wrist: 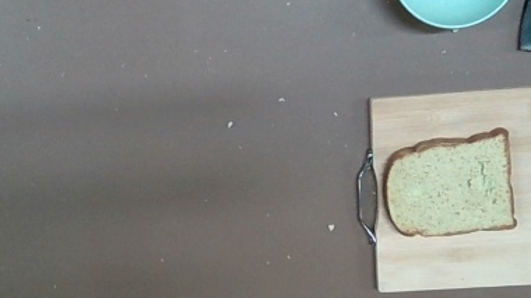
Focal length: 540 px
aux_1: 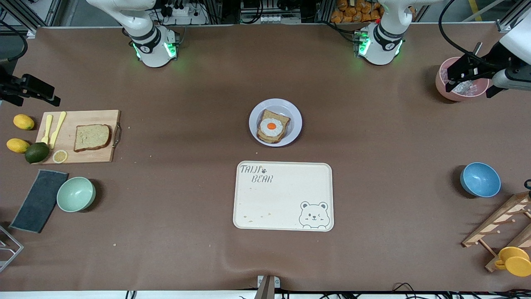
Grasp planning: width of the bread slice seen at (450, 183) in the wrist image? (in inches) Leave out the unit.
5.6
